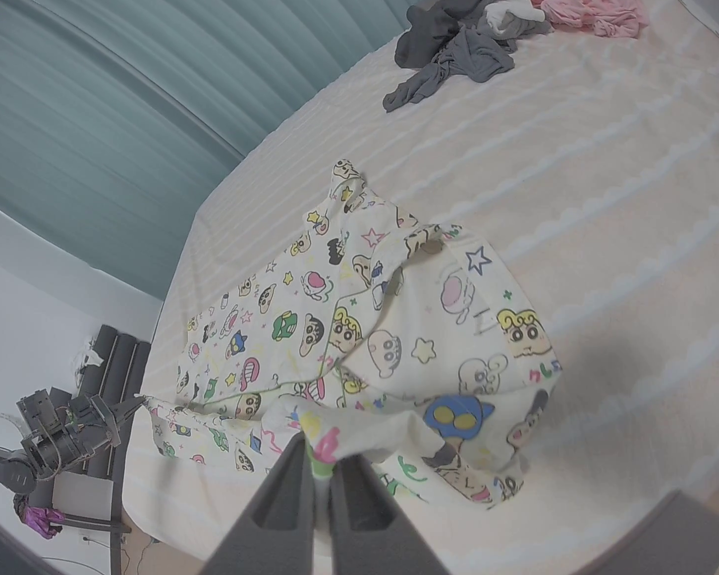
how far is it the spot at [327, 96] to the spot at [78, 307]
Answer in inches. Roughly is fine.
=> 89 inches
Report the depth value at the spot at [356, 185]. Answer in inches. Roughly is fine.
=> 15 inches
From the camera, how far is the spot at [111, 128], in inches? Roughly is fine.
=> 36 inches
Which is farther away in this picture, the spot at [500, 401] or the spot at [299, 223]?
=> the spot at [299, 223]
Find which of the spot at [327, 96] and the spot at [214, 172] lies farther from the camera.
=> the spot at [214, 172]
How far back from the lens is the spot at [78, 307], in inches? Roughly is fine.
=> 49 inches
